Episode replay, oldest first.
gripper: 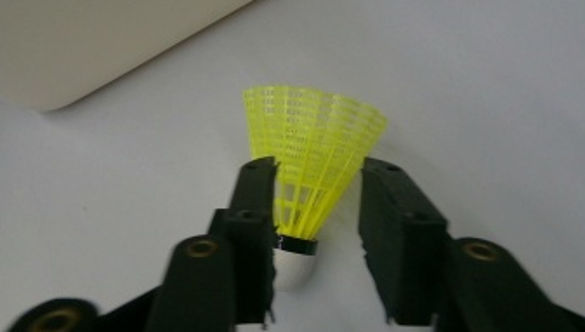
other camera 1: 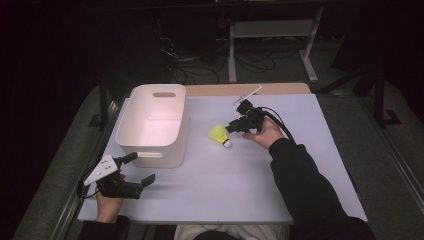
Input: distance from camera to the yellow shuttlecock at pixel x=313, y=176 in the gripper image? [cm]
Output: 14.8 centimeters.
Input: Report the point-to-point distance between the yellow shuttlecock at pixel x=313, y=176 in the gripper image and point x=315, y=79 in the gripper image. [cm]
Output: 8.4 centimeters.
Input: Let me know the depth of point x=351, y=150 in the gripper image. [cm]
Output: 14.9 centimeters.
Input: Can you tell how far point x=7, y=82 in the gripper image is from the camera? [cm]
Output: 19.1 centimeters.
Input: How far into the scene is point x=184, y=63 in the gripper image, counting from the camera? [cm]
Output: 23.1 centimeters.
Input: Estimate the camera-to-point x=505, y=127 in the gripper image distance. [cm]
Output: 18.6 centimeters.
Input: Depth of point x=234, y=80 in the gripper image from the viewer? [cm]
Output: 22.0 centimeters.
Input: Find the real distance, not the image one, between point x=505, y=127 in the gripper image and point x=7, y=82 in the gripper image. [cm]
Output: 25.5 centimeters.
